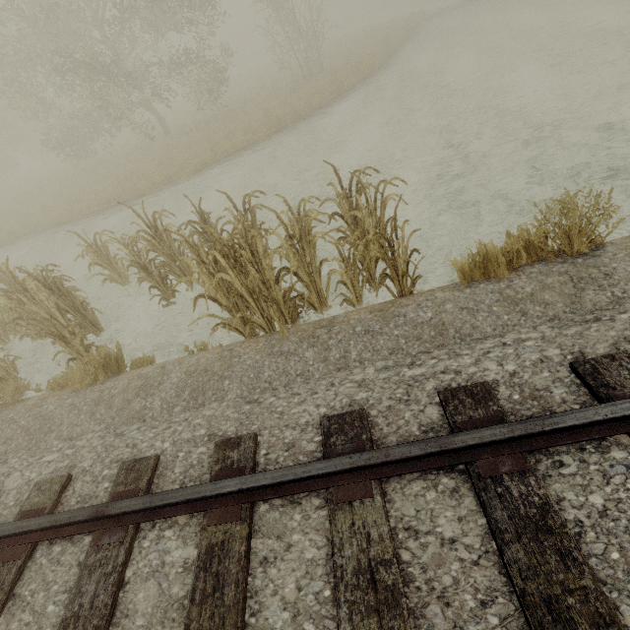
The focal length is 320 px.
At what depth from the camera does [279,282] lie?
174 inches

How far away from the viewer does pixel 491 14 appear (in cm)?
2045

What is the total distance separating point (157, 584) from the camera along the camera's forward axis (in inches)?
87.7

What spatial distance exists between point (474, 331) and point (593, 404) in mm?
1066

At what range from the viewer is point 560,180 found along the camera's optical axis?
571 cm

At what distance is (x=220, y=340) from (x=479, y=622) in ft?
15.4

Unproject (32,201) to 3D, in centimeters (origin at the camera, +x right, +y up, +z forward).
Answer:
(-1700, 685, 1898)

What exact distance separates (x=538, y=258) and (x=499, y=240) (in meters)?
1.55

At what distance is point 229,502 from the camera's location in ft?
7.86

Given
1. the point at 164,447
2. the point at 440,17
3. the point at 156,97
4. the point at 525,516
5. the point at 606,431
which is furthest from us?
the point at 440,17

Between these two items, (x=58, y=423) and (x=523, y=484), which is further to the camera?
(x=58, y=423)

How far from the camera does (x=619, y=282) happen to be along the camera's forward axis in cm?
297

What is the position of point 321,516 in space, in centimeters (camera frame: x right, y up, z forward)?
(4, -141, 221)

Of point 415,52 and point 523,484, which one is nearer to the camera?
point 523,484

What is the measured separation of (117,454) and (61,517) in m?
0.64

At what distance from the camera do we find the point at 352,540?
6.58ft

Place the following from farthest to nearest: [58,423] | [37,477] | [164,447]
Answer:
[58,423], [37,477], [164,447]

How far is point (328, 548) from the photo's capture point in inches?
81.3

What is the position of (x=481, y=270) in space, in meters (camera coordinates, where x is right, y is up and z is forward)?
(1.94, 0.52, 3.66)

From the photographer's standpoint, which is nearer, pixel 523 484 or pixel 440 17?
pixel 523 484

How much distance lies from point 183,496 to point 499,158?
27.3ft

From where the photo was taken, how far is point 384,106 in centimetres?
1245

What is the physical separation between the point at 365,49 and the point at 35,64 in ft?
62.6
